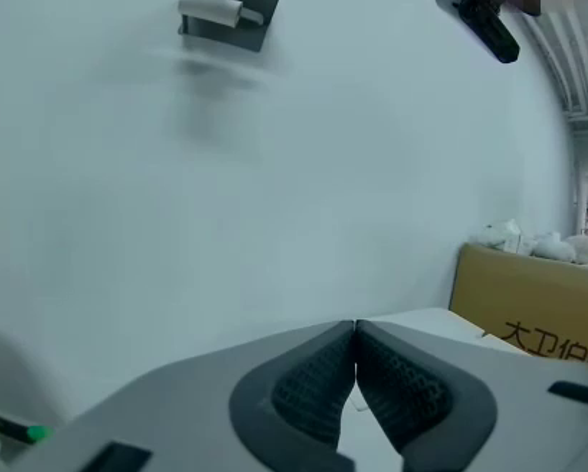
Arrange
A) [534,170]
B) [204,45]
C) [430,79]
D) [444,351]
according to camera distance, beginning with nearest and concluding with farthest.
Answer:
[444,351] < [204,45] < [430,79] < [534,170]

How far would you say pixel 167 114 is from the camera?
1.229 ft

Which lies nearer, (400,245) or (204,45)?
(204,45)

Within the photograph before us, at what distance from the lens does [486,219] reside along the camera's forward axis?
0.642m

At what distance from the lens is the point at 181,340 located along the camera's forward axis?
0.444 m

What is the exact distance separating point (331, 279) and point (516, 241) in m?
0.596

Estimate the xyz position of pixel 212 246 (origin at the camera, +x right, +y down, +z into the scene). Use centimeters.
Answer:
(-16.1, 2.2, 43.6)

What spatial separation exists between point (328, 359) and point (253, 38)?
563mm

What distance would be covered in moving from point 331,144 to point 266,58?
0.783 feet

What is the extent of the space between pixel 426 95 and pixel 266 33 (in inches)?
18.83

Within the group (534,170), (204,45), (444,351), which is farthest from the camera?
(534,170)

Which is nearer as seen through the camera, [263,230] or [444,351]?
[444,351]

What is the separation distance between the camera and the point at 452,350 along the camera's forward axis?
64 millimetres

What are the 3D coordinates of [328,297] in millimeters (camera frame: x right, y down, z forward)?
(79, 149, 516)

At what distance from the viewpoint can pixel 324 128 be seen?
0.446 metres

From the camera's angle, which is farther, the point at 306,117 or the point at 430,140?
the point at 430,140

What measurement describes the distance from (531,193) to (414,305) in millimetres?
1062

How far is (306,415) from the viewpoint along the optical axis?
0.250ft

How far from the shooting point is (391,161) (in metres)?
0.497

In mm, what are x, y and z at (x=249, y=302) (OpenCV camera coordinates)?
(-97, 141, 470)

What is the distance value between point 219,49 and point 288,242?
43.2cm

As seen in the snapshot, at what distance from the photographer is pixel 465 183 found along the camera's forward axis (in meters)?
0.580

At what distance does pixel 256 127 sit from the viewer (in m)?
0.416
